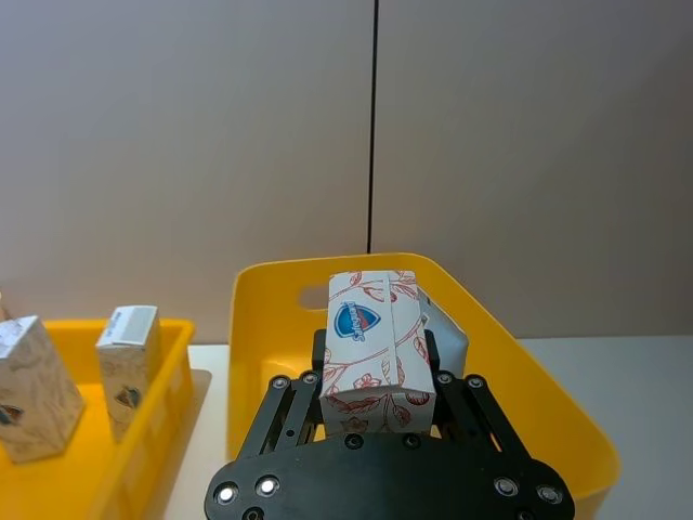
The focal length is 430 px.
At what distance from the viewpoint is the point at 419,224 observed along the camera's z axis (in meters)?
0.455

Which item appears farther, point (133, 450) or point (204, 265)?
point (204, 265)

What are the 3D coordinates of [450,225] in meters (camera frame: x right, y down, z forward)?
(0.110, -0.037, 0.457)

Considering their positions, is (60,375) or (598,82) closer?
(60,375)

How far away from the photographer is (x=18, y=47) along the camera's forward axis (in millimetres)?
370

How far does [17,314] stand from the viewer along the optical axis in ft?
1.567

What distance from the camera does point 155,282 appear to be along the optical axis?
0.468 m

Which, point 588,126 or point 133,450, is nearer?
point 133,450

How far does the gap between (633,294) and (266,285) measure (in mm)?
425

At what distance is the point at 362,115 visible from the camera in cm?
40.8

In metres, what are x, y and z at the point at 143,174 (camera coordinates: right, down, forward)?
(-0.203, -0.085, 0.420)

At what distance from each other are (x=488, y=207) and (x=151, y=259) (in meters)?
0.366

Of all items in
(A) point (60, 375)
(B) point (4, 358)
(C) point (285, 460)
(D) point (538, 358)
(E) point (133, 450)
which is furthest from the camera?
(D) point (538, 358)

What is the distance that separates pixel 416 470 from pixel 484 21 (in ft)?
1.289

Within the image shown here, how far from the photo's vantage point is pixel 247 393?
1.094 feet

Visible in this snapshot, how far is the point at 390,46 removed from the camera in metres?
0.384

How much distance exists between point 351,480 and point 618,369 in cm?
46.8

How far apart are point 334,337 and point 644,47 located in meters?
0.430

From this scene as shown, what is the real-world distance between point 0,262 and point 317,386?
47.3cm

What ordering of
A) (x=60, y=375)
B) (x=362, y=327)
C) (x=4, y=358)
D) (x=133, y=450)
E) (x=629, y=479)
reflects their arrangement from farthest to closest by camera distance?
(x=60, y=375), (x=629, y=479), (x=4, y=358), (x=133, y=450), (x=362, y=327)

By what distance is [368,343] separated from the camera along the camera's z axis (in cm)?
14.7

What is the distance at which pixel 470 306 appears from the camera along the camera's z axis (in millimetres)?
370

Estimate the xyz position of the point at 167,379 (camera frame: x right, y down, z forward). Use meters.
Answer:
(-0.144, 0.095, 0.337)
